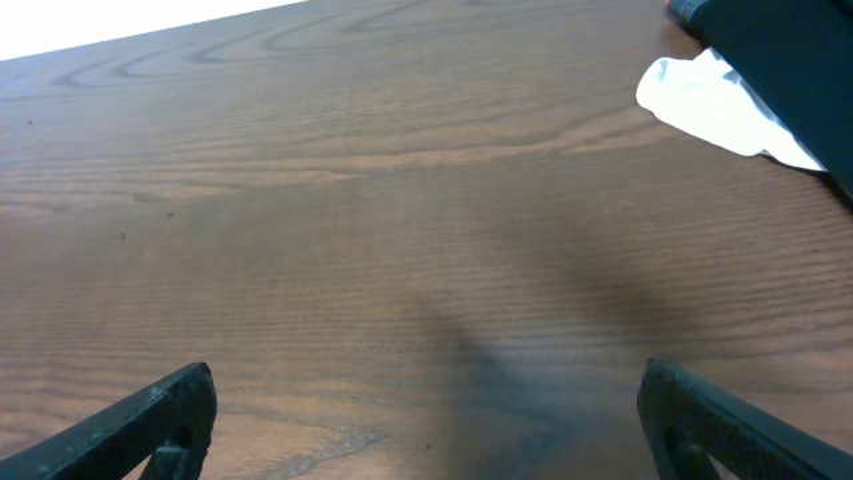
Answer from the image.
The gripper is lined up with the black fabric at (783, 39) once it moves 23.2 cm to the right and 7.3 cm up.
